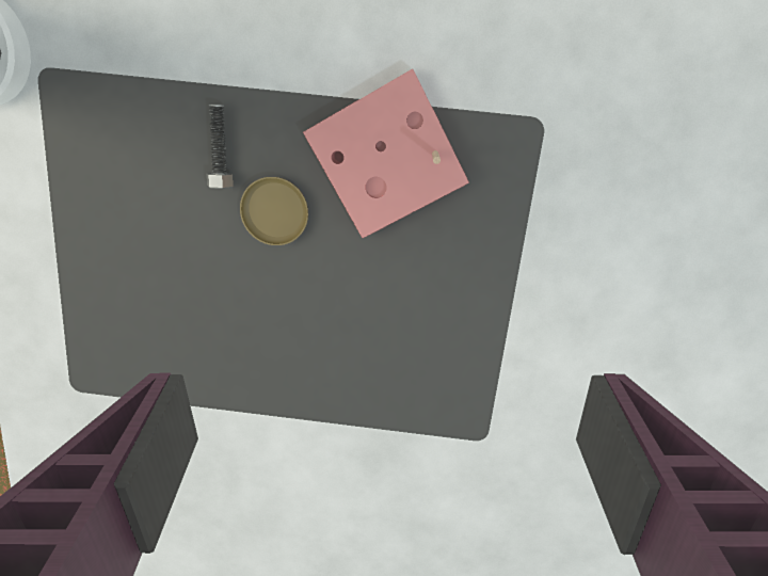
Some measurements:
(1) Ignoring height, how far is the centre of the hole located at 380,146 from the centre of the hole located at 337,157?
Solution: 0.035 m.
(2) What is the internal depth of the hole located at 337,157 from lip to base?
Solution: 0.016 m.
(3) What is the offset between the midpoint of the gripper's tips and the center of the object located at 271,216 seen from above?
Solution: 0.120 m.
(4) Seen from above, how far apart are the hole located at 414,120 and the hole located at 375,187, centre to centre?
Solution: 0.058 m.
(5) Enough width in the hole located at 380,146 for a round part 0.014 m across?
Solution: No.
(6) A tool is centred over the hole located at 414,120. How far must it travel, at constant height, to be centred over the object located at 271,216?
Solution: 0.136 m.
